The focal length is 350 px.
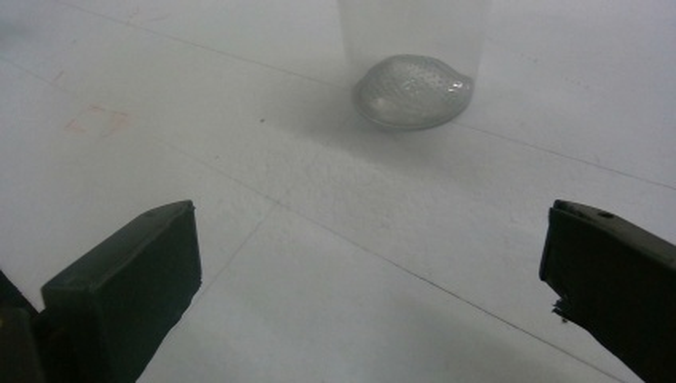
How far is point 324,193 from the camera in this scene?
0.184 meters

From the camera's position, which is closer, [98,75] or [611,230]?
[611,230]

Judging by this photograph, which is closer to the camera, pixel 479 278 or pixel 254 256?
pixel 479 278

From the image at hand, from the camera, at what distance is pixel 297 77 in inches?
9.66

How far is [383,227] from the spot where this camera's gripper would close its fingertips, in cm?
5.8

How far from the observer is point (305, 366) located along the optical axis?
0.451ft

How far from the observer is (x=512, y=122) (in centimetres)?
19.3

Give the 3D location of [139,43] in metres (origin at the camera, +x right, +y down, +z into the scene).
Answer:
(-0.178, -0.133, 0.310)

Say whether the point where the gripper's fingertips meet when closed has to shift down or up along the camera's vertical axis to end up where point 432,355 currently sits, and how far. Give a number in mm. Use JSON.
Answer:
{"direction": "down", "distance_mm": 56}

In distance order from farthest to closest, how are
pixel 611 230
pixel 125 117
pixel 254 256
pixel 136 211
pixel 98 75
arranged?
1. pixel 98 75
2. pixel 125 117
3. pixel 136 211
4. pixel 254 256
5. pixel 611 230

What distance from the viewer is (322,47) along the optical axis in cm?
26.2

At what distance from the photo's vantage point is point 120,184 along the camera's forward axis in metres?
0.212

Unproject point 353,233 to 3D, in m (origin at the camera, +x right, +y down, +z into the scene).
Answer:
(0.008, 0.021, 0.168)

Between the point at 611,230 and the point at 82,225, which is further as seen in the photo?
the point at 82,225

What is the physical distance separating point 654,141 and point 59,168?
0.348 metres

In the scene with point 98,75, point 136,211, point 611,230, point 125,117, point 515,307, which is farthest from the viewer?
point 98,75

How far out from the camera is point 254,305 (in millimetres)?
155

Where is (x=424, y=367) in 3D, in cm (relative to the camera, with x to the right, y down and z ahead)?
(3.3, 6.7, 13.1)

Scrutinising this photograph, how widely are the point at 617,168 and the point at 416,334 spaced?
12.8 centimetres

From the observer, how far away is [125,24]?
0.337m

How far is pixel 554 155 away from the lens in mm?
176

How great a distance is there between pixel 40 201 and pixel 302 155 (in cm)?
16.7

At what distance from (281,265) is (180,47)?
0.763ft

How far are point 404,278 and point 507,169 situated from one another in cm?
7.9

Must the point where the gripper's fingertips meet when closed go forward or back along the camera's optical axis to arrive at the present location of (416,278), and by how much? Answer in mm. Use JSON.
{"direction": "forward", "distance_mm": 38}

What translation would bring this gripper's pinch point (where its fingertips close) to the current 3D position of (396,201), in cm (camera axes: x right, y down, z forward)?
(2.1, -0.1, 6.2)

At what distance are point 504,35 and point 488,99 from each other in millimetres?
67
